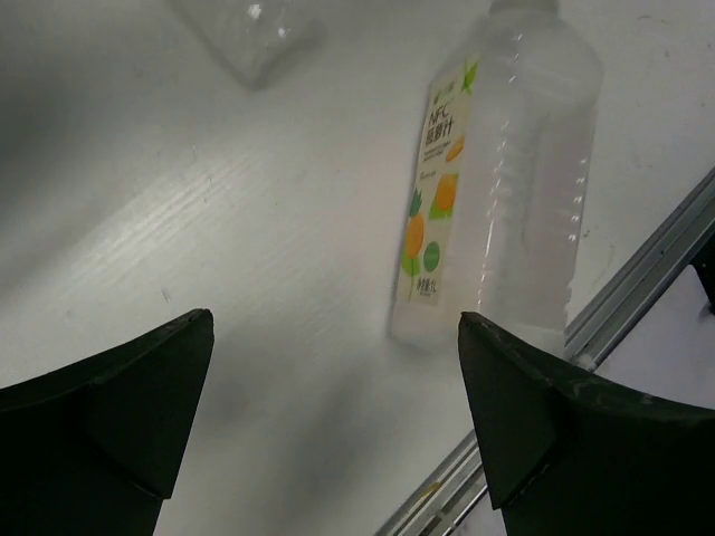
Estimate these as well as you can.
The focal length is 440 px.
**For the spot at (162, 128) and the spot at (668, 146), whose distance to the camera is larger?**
spot at (668, 146)

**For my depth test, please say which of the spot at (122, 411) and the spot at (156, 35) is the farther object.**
spot at (156, 35)

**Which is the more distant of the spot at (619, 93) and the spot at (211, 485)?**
spot at (619, 93)

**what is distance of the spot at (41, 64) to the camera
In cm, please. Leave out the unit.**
21.9

